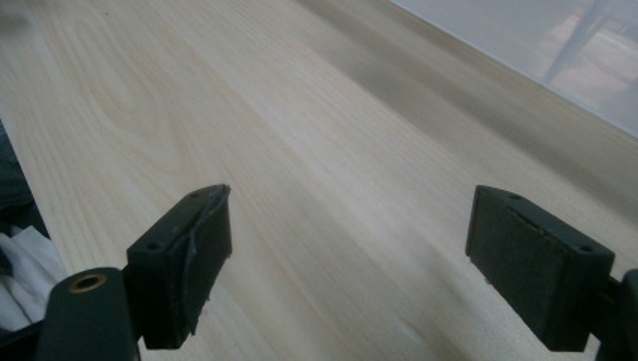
Q1. how far away is the point at (212, 208) from the camera in this shot
In centimeters, please.
A1. 8cm

Q2. What is the distance between the camera and the point at (560, 110) (centimeters)?
A2. 14cm

Q3. The point at (560, 110) and the point at (212, 208): distance (centimeters)?
A3. 15cm

